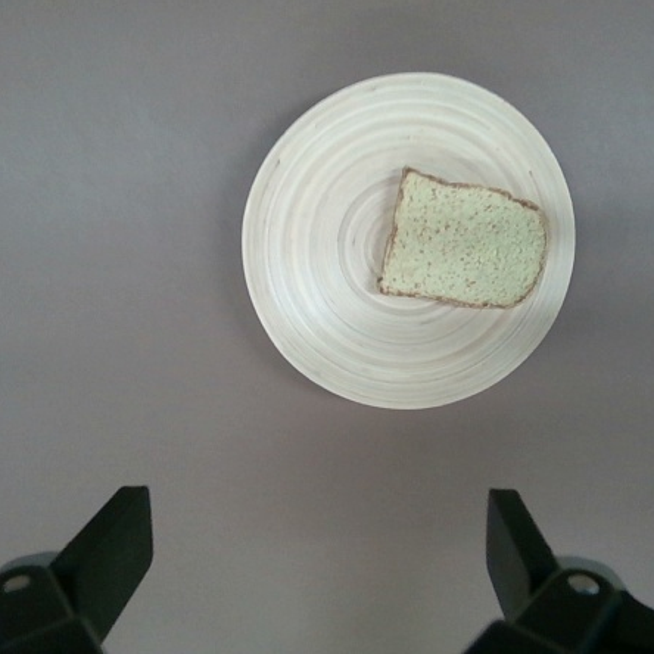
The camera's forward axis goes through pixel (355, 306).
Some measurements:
Q1. Estimate the camera-relative 3D coordinates of the bread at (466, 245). Units: cm. Axes: x right, y up, z backward.
A1. (10.2, 5.7, -52.6)

